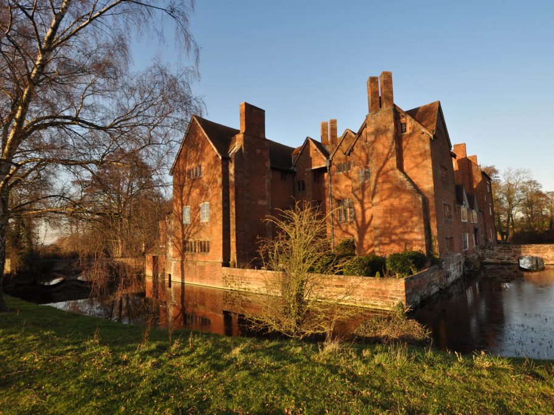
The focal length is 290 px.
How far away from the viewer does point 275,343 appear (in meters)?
7.98

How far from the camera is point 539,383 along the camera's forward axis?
15.9 feet

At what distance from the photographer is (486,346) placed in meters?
9.52

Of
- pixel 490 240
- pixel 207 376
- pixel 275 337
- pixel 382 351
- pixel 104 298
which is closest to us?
pixel 207 376

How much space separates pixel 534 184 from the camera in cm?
4838

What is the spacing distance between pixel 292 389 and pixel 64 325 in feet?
26.9

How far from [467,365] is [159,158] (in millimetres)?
10691

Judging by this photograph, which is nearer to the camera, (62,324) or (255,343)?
(255,343)

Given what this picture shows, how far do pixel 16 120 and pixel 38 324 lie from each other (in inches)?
239

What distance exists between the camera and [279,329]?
9200 mm

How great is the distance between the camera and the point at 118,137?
31.3 ft

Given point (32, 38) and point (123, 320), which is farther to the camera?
point (123, 320)

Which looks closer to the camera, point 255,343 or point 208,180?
point 255,343

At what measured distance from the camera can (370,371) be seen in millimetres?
5616

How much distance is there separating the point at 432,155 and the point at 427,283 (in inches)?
415

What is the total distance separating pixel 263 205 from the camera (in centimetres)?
2673

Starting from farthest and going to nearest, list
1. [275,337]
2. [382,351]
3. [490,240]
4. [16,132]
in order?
[490,240] → [275,337] → [16,132] → [382,351]

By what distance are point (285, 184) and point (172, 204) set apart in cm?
1148

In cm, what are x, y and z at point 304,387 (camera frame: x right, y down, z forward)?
(49, 315, 510)

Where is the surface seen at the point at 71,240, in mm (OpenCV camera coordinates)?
(-7427, 1178, 10836)

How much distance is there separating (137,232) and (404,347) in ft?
28.5

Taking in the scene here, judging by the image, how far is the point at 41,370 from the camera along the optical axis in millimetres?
5704

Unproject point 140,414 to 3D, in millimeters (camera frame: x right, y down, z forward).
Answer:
(-1991, 3025, 4330)
